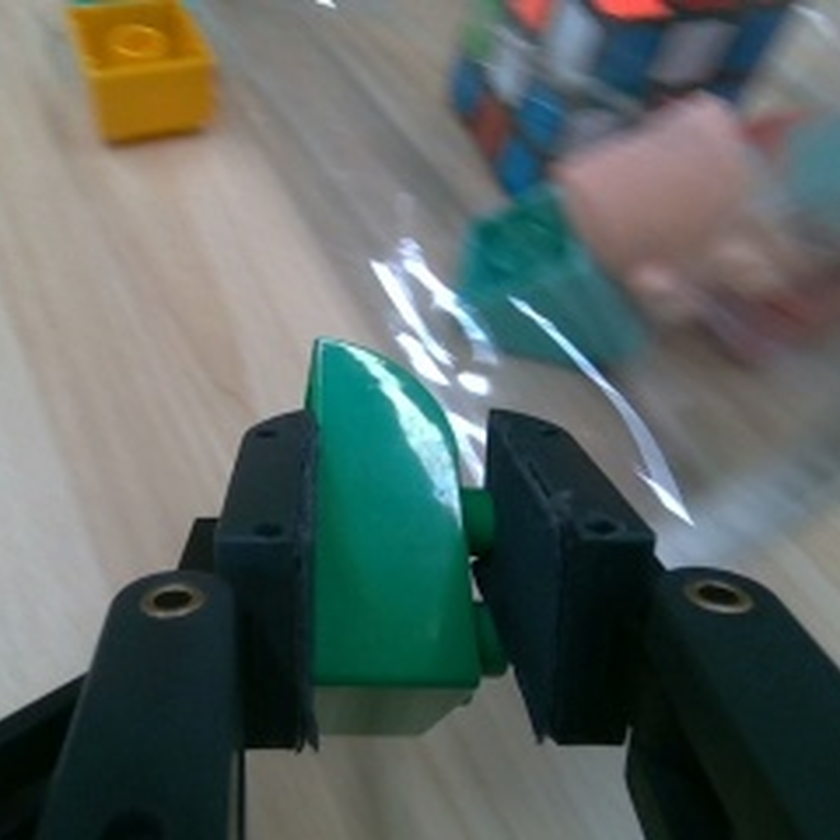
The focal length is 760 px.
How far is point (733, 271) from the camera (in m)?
0.155
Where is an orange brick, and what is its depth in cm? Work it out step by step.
Position in the image: (145, 64)
Endpoints: (87, 80), (209, 49)
Span in pixels = sqrt((209 - 87)**2 + (80 - 49)**2) = 126 px
True span ~ 3.2 cm
Distance = focal length * true span / span in pixels = 760 * 3.2 / 126 = 19.3 cm
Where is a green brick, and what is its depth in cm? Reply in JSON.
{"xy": [386, 526], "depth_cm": 9.2}
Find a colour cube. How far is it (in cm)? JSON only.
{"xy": [621, 61], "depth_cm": 16.6}
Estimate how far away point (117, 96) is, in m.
0.192
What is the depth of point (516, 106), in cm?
19.6
